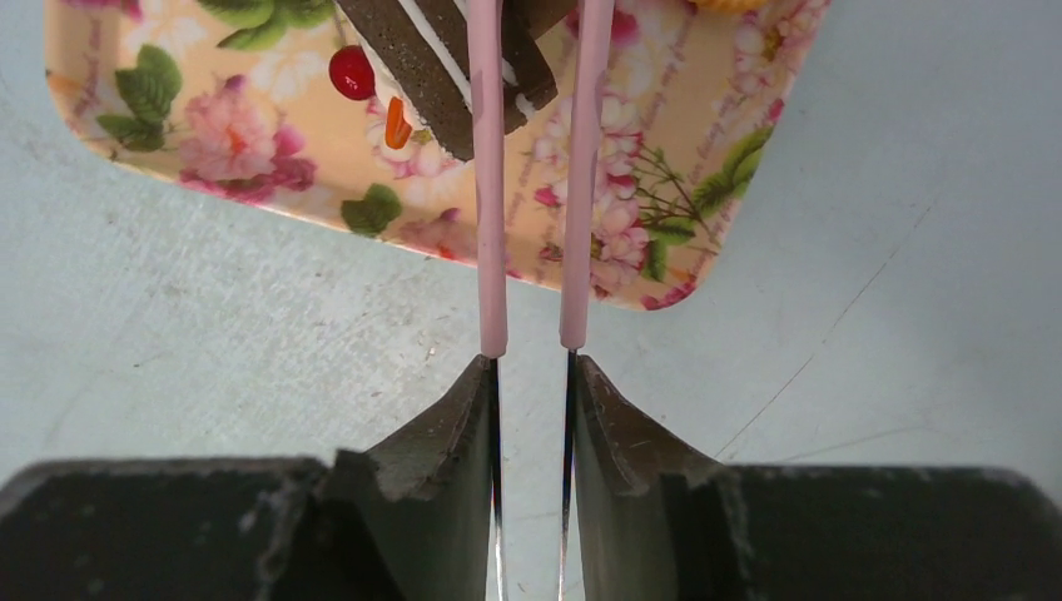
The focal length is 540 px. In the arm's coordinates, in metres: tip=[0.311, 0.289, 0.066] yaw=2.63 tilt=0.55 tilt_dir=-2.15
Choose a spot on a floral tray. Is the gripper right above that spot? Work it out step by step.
Floral tray: at (189, 84)
Going straight down, the gripper lands at: (528, 297)
Offset right in the picture ≈ -0.107 m
Offset up in the picture ≈ 0.076 m
Picture right, in the arm's axes = (cos(yaw), sin(yaw)) = (cos(2.63), sin(2.63)) = (-0.872, 0.490)
Picture up, in the arm's axes = (-sin(yaw), cos(yaw)) = (-0.490, -0.872)
Move = offset right · picture right + offset up · picture up = -0.107 · (-0.872, 0.490) + 0.076 · (-0.490, -0.872) = (0.056, -0.119) m
Target = tip + move = (0.311, 0.289) + (0.056, -0.119) = (0.367, 0.170) m
Length of the move = √(0.056² + (-0.119)²) = 0.132 m
Lined up (within 0.02 m)? 0.132 ≥ 0.02, so no
